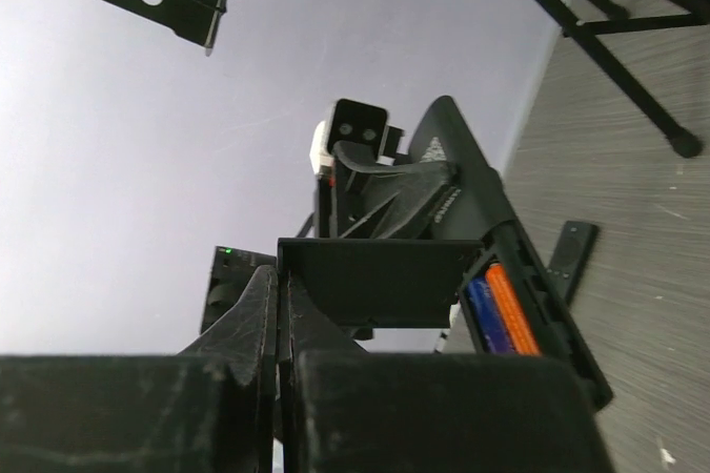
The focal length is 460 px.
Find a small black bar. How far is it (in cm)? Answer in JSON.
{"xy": [572, 256], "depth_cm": 47.8}
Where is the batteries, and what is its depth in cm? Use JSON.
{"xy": [499, 312], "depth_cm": 14.1}
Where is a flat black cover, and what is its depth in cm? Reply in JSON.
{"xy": [378, 283], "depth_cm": 14.8}
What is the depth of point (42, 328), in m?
0.668
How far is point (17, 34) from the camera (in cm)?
61.0
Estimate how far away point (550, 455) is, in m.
0.030
